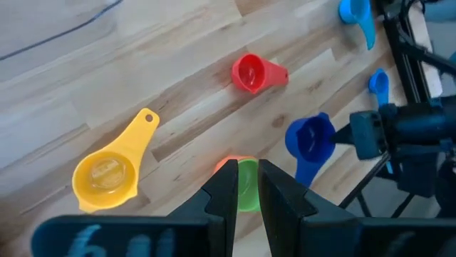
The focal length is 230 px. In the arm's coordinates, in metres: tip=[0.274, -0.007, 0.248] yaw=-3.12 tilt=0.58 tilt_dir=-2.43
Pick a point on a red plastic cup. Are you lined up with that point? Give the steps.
Red plastic cup: pixel (257, 74)
Going straight down, the gripper lands at: (157, 144)
Gap right in the image: about 0.165 m
Gap up in the image: about 0.117 m
Image right, in the arm's axes = (cos(yaw), sin(yaw)) = (cos(-3.12), sin(-3.12)) = (-1.000, -0.022)
Image up, in the arm's axes = (-sin(yaw), cos(yaw)) = (0.022, -1.000)
Move = gap right * image right + gap up * image up = 0.165 * (-1.000, -0.022) + 0.117 * (0.022, -1.000) = (-0.162, -0.121) m
Goal = tip + move = (0.274, -0.007) + (-0.162, -0.121) = (0.112, -0.128) m
Length of the move = sqrt((-0.162)^2 + (-0.121)^2) = 0.202 m
Lined up (within 0.02 m)? 0.202 >= 0.02, so no
